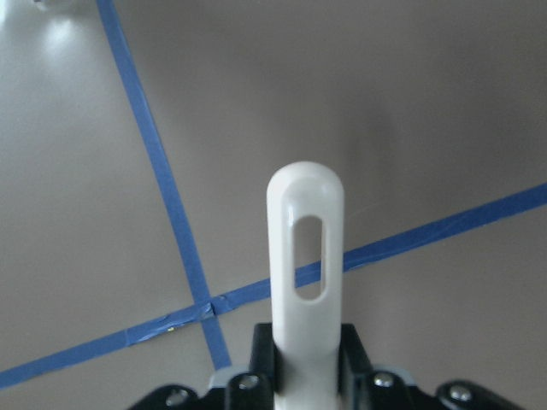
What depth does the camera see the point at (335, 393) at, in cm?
14.6 cm, roughly.

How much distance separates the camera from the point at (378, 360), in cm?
The depth is 20.6 cm.

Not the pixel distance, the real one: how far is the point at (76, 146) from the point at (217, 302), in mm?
Somewhere around 129 mm.

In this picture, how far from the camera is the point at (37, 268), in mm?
I'd say 241 mm.

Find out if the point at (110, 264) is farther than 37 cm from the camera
no

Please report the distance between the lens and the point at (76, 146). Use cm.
24.2 cm from the camera.

